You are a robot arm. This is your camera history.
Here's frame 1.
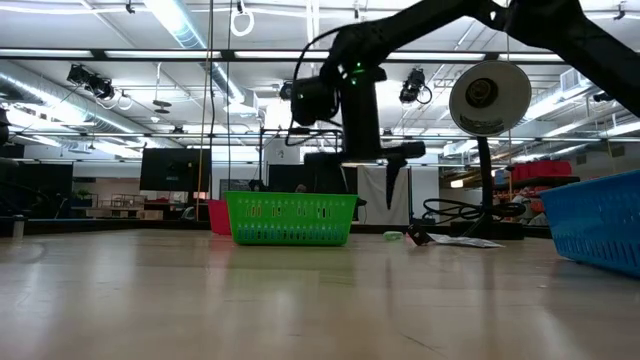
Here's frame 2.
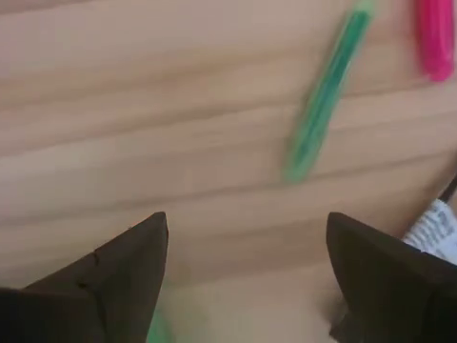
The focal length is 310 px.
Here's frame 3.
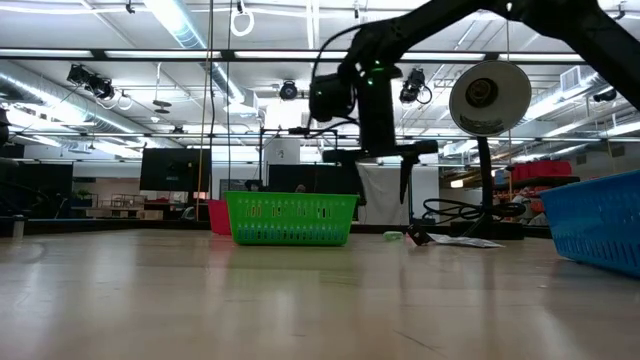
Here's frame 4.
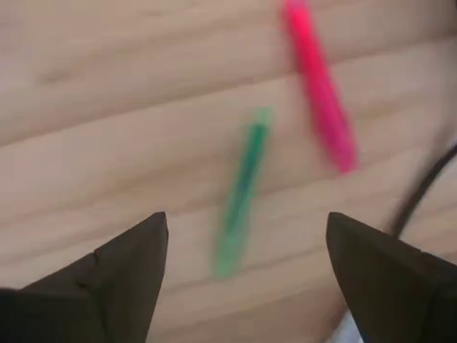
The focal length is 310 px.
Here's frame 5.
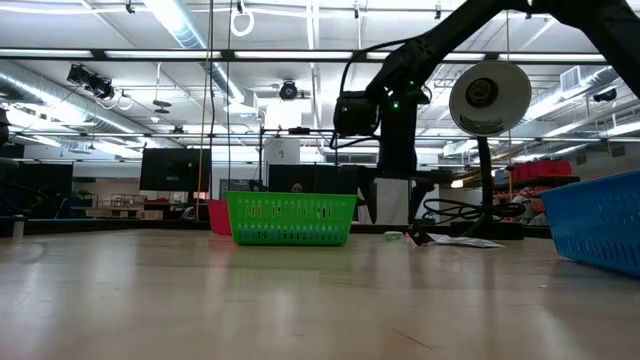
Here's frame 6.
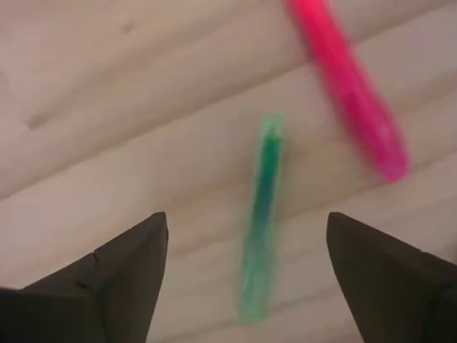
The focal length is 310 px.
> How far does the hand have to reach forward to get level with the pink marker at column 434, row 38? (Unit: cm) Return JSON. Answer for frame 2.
{"value_cm": 5.9}
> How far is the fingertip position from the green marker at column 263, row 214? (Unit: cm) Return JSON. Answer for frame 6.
{"value_cm": 2.1}
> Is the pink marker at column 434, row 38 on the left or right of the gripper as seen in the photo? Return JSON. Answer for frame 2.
{"value": "right"}
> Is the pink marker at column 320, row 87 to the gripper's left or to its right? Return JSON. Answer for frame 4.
{"value": "right"}
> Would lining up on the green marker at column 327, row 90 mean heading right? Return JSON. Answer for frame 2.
{"value": true}
